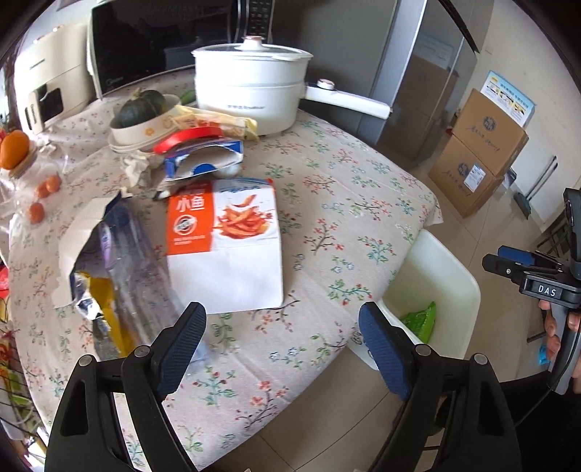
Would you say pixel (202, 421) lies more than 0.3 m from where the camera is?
no
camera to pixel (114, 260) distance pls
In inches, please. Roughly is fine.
7 in
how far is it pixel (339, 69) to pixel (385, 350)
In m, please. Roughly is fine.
0.69 m
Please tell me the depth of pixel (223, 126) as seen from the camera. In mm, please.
307 mm
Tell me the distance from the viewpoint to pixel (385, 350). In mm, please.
76 mm
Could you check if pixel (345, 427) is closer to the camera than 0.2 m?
no
